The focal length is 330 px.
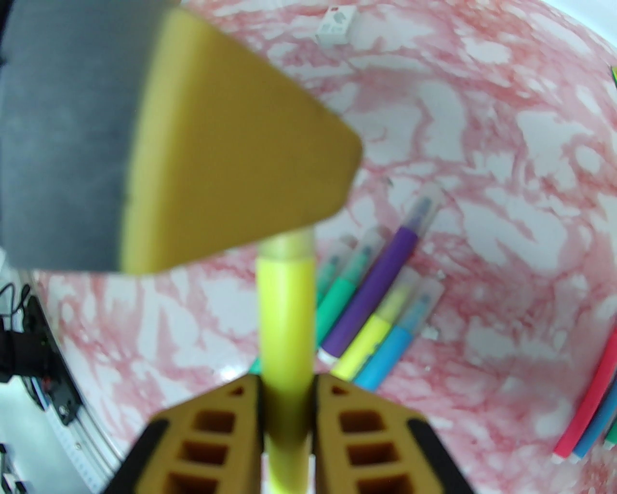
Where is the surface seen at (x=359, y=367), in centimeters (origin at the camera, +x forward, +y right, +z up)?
(17.9, 4.3, -8.0)

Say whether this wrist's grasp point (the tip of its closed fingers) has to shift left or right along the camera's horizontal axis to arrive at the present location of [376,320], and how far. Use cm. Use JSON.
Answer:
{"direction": "right", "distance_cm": 5.0}

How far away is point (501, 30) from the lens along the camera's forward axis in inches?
8.40

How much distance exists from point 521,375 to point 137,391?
31.0 centimetres

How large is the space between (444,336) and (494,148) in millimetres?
138

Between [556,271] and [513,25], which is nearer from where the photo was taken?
[556,271]

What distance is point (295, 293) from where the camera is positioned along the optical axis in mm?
76

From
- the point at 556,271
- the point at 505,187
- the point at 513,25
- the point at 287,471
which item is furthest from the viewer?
the point at 513,25

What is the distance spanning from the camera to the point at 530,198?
6.85 inches

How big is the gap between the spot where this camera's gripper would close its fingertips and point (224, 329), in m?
0.151

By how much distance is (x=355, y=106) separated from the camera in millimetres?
245

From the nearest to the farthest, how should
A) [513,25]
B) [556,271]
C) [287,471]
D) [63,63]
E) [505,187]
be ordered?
[63,63] < [287,471] < [556,271] < [505,187] < [513,25]

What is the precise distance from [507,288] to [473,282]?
0.026 metres

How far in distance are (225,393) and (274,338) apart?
2.0cm

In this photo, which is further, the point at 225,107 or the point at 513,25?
the point at 513,25

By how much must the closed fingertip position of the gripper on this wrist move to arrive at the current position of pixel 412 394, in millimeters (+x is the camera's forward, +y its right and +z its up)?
(81, 75, -52)

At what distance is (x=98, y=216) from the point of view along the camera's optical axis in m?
0.035

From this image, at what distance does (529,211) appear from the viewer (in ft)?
0.565

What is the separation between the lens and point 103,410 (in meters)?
0.254

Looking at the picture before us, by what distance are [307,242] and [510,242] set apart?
0.172 metres

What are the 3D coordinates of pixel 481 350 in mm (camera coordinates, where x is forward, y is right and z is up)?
(162, 120, -73)

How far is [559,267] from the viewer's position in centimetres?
15.3

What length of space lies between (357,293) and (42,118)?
0.613ft

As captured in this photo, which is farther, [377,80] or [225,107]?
[377,80]

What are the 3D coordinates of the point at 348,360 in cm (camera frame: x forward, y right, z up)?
(18.1, 3.6, -7.6)

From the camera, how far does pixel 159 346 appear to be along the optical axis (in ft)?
0.816

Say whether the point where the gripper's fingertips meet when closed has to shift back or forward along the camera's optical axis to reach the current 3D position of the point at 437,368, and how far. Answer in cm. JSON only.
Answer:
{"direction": "forward", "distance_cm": 8.1}
